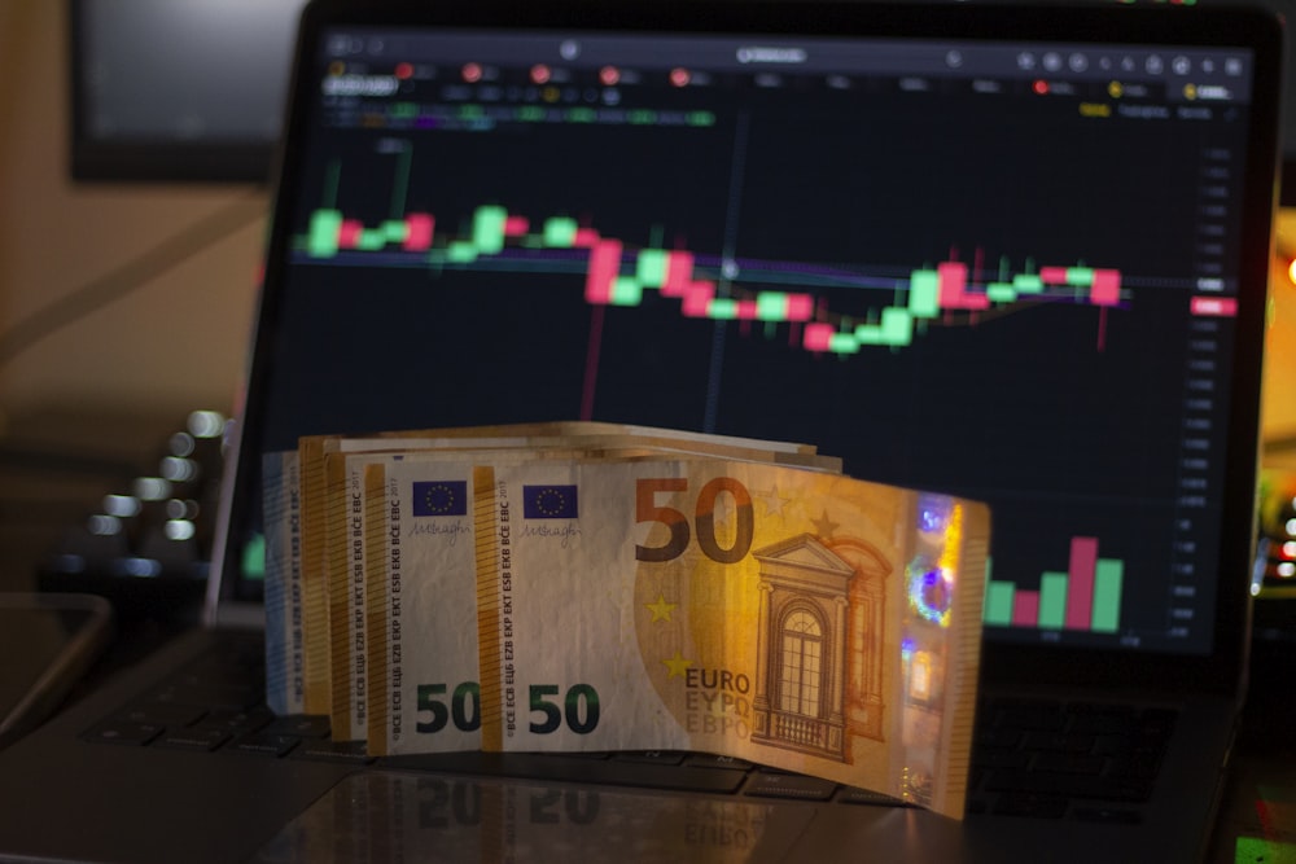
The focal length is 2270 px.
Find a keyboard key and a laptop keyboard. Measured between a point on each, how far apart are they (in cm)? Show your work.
Keyboard key: at (788, 786), depth ≈ 54.5 cm
Laptop keyboard: at (1001, 771), depth ≈ 55.2 cm
Difference in the image plane ≈ 5.2 cm
Depth difference = 55.2 - 54.5 = 0.7 cm
Straight-line distance = √(difference in the image plane² + depth difference²) = √(5.2² + 0.7²) = 5.2 cm
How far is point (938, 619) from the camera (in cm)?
52.3
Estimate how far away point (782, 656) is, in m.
0.55
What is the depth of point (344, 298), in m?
0.69
